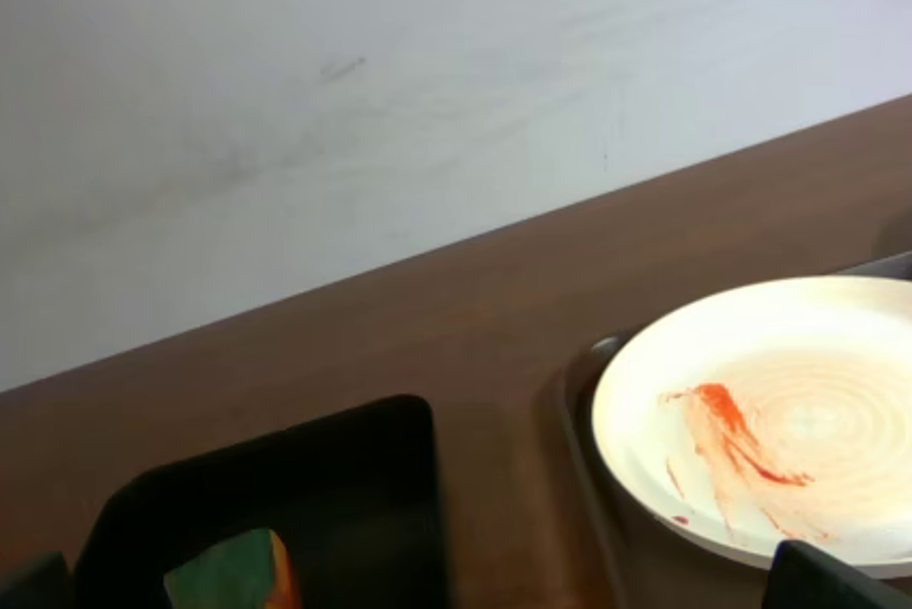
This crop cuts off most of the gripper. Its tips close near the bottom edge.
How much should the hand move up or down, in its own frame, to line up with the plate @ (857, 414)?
9.3 centimetres down
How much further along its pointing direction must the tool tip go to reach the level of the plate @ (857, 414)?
approximately 19.0 centimetres
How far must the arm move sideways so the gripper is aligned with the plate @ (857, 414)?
19.2 centimetres to the right
